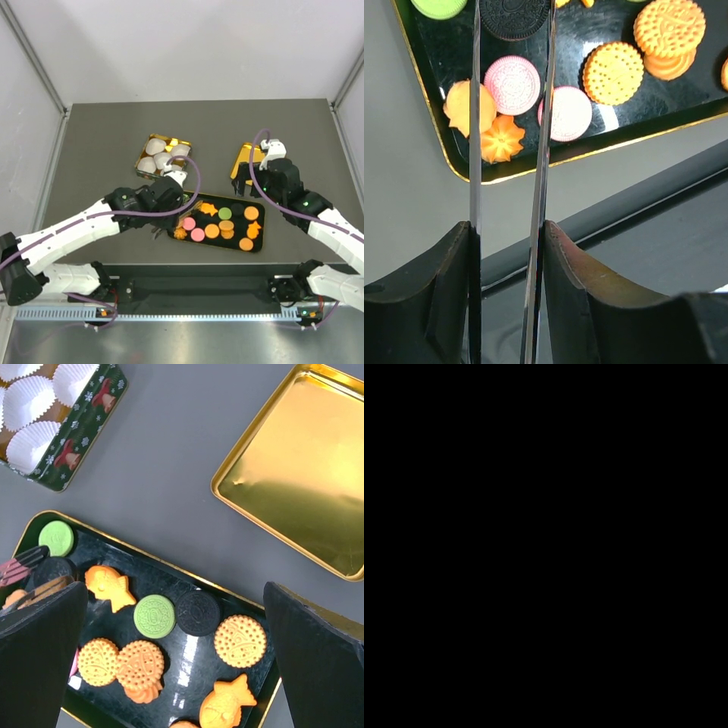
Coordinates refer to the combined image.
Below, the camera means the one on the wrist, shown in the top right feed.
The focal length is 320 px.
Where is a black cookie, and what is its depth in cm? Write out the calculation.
Location: (515, 12)
Edge pixels: (482, 16), (547, 16)
Size in pixels = 547 - 482 = 65 px
Physical size ≈ 3.4 cm
Distance = focal length · physical size / size in pixels = 320 · 3.4 / 65 = 16.7 cm
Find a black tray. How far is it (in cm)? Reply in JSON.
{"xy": [606, 29], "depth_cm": 24.9}
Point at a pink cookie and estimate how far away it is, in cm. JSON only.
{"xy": [512, 83], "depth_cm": 24.8}
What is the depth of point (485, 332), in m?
0.331
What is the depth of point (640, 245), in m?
0.320
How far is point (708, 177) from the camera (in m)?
0.316
